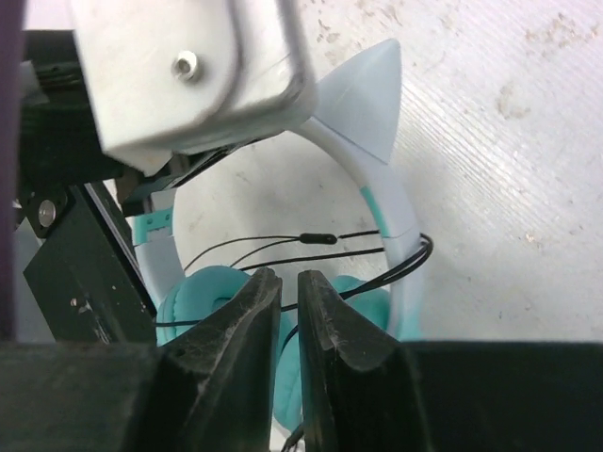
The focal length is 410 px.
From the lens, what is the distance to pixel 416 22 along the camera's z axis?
0.29 meters

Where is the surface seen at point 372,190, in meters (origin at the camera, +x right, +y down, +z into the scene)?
(0.029, -0.014, 0.168)

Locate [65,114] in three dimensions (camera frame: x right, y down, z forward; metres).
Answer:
(-0.078, -0.037, 0.133)

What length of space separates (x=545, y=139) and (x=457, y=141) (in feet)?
0.17

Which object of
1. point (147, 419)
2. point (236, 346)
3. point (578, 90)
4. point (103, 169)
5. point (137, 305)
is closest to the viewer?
point (147, 419)

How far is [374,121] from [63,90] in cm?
11.6

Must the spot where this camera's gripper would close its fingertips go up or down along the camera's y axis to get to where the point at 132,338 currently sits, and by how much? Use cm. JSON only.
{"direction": "down", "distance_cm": 9.2}

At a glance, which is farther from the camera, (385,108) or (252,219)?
(252,219)

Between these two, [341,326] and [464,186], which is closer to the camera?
[341,326]

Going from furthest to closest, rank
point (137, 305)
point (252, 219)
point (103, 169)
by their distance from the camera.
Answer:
point (137, 305) > point (252, 219) > point (103, 169)

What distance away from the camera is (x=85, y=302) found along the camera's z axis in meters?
0.43

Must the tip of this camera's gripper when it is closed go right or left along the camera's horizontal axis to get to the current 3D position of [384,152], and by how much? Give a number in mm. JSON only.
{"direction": "right", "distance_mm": 41}

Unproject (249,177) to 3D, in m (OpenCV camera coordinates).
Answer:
(-0.044, -0.041, 0.346)

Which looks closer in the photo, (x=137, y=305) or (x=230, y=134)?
(x=230, y=134)

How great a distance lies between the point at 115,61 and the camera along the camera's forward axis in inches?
3.18

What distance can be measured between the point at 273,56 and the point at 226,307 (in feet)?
0.19

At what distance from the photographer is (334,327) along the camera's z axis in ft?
0.29

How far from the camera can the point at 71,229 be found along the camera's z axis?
17.41 inches

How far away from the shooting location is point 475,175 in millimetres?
269

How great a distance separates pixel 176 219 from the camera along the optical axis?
1.247 ft

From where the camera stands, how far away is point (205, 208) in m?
0.36

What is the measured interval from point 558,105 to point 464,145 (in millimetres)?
58

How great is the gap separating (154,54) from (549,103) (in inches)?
10.00

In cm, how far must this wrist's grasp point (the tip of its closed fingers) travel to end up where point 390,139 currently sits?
7.6

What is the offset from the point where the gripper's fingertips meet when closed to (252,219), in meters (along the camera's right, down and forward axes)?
(-0.036, -0.023, 0.194)

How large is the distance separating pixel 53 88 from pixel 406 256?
0.473ft

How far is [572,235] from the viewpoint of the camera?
244 millimetres
